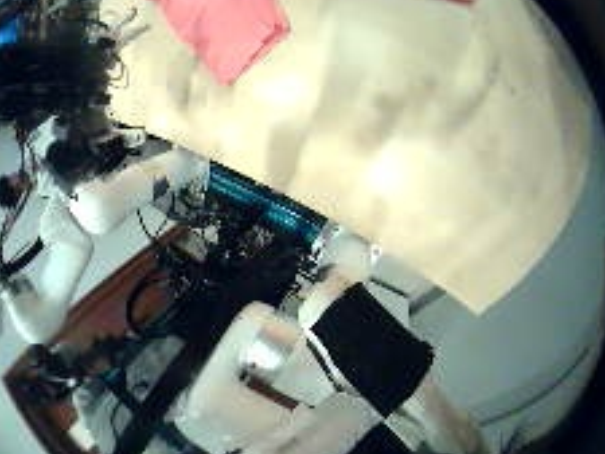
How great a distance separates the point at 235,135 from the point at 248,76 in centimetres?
11.4

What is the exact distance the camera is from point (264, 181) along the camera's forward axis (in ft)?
1.28

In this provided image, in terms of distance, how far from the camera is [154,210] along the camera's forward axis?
1748 millimetres

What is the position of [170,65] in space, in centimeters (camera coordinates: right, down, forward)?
(-25.1, -35.1, 29.3)

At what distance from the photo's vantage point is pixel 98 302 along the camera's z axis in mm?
917

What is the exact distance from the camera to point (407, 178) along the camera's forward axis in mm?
308

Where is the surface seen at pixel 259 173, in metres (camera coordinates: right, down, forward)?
(-0.081, -0.107, 0.385)

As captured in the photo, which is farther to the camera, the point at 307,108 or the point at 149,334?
the point at 149,334

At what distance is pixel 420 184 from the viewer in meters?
0.30

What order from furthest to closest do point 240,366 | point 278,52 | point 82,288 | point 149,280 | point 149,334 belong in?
point 82,288, point 149,280, point 149,334, point 278,52, point 240,366

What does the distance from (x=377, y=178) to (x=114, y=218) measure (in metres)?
0.46

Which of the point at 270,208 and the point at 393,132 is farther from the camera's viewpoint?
the point at 270,208

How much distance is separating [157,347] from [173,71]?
2.623 ft

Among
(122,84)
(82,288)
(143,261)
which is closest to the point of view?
(122,84)

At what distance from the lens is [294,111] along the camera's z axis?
305 millimetres

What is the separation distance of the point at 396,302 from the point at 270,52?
4.444ft

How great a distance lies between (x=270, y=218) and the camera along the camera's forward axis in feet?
1.64

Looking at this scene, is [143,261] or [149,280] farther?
[143,261]

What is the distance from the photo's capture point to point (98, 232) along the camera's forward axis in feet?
0.80

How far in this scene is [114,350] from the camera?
0.38 meters

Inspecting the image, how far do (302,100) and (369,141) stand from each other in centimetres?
11.9

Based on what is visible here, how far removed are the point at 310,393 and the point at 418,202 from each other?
1.019ft

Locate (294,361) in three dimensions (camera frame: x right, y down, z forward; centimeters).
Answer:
(-0.2, 15.1, 20.5)
